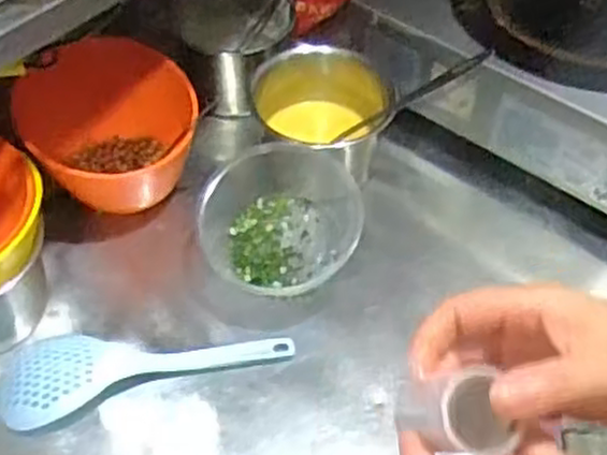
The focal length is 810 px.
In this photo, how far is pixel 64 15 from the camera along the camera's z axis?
562 millimetres

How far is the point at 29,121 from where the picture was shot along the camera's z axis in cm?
74.2

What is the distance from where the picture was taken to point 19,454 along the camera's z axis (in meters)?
0.618

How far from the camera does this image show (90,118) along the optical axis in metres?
0.789

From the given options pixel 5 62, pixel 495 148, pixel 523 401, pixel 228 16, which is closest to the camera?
pixel 523 401

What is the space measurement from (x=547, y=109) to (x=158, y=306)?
0.392 metres

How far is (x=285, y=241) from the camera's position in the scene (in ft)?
2.463

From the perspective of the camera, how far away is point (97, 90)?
785 mm

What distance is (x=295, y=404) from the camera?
0.660 metres

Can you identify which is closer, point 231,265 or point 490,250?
point 231,265

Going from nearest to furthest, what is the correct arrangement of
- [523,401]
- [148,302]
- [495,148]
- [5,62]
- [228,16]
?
[523,401] → [5,62] → [148,302] → [495,148] → [228,16]

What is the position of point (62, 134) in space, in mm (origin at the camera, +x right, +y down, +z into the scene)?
(-232, -90, 772)

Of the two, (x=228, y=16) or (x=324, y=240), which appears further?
(x=228, y=16)

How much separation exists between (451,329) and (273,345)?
0.319 metres

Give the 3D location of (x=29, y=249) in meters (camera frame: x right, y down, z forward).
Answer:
(-0.223, 0.018, 0.651)

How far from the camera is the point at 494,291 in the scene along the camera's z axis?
382 millimetres

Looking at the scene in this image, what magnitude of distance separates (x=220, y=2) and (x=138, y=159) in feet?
0.696

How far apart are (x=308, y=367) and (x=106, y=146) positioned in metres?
0.305

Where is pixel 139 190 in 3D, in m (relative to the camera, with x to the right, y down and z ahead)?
(-0.156, -0.035, 0.761)

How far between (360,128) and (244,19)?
203 millimetres

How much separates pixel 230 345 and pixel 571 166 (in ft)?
1.169

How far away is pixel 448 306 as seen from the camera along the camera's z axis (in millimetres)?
389

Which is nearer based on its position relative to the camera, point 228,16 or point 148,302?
point 148,302
